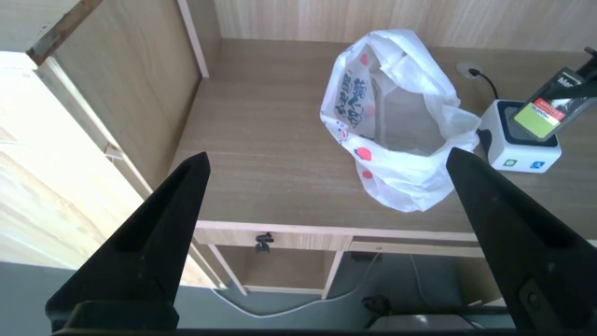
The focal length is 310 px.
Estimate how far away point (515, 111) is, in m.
0.492
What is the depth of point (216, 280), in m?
0.992
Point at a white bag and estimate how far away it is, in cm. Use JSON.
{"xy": [395, 119], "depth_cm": 59.3}
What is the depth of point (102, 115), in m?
0.387
